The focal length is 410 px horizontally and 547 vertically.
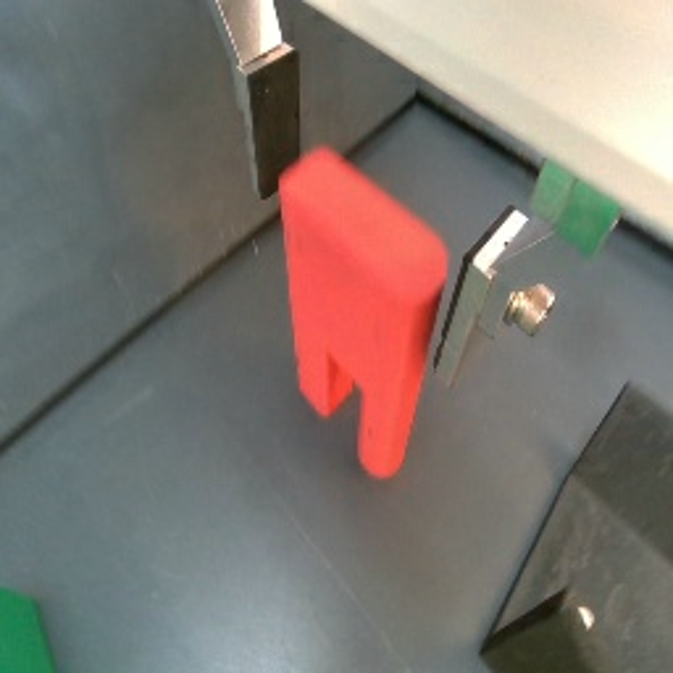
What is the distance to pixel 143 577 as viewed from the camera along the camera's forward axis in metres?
0.182

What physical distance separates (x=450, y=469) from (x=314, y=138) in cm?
19.0

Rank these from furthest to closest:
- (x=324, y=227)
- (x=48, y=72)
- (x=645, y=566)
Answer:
(x=48, y=72) → (x=645, y=566) → (x=324, y=227)

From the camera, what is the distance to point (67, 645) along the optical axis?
0.558 feet

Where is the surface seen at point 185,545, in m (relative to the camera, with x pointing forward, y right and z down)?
(0.188, -0.066, 0.071)

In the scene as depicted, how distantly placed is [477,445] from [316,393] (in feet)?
0.274

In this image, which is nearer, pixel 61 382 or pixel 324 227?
pixel 324 227

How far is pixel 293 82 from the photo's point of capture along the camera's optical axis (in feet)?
0.469

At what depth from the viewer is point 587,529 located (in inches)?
7.13

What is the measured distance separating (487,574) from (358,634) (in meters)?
0.060

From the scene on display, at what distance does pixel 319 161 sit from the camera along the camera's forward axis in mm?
149

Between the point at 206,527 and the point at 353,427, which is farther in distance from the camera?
the point at 353,427

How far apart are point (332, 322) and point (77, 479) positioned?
0.145 metres

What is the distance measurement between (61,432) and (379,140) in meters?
0.260

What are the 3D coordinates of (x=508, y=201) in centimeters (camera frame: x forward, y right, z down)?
(28.9, 12.7, -7.3)

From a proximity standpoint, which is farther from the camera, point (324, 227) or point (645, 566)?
point (645, 566)

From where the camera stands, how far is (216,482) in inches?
7.90

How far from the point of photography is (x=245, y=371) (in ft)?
0.751

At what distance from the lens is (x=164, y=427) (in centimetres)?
21.4

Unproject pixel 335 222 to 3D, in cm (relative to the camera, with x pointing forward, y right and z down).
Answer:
(13.5, 0.2, -2.9)

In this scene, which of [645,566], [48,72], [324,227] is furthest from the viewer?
[48,72]

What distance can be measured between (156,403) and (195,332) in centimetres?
3.9

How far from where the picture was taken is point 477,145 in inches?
12.50
